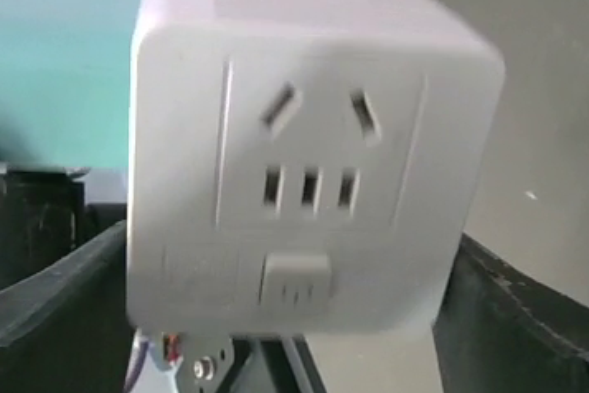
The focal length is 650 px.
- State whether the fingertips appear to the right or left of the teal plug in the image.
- right
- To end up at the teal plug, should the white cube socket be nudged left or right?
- left
